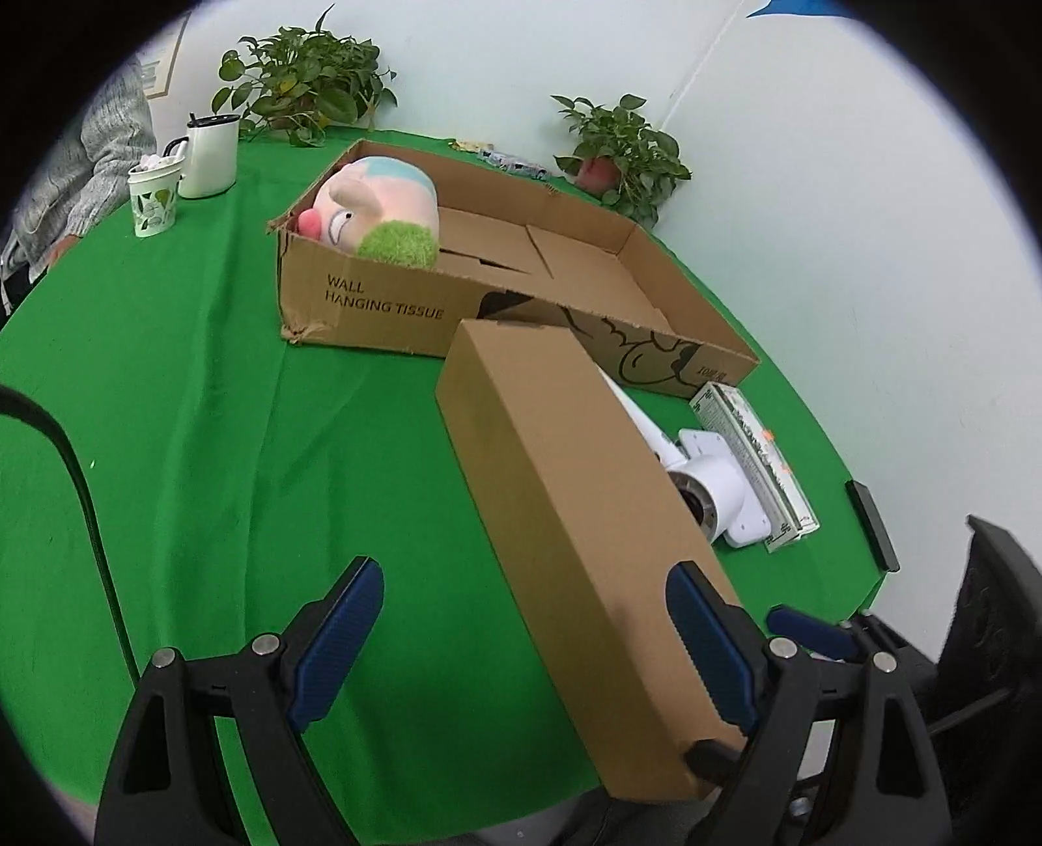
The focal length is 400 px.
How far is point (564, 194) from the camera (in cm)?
50.7
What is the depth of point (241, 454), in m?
0.173
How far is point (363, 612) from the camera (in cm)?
9.6
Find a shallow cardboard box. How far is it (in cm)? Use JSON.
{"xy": [587, 527], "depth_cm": 16.2}
